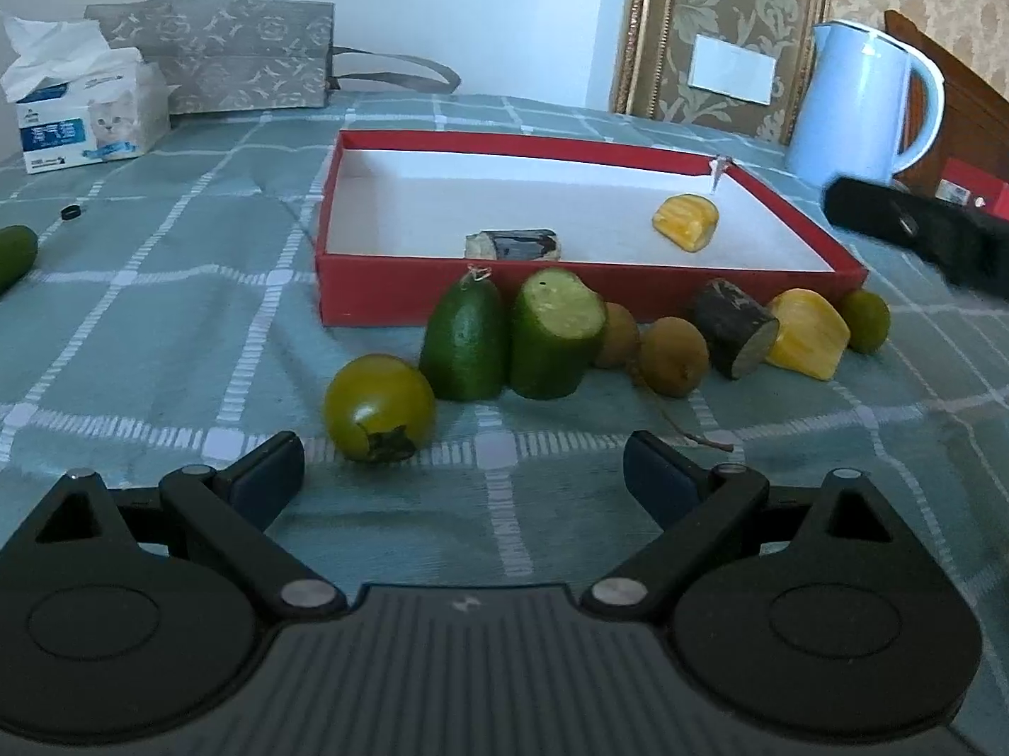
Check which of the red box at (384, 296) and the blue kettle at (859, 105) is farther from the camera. The blue kettle is more distant.
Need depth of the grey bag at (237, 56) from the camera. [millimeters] Around 473 mm.
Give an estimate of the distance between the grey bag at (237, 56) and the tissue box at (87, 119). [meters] I get 0.183 m.
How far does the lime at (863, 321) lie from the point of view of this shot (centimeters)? 23.7 cm or so.
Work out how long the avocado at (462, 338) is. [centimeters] I'd put the avocado at (462, 338) at 4.8 cm.
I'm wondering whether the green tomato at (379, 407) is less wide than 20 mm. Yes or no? No
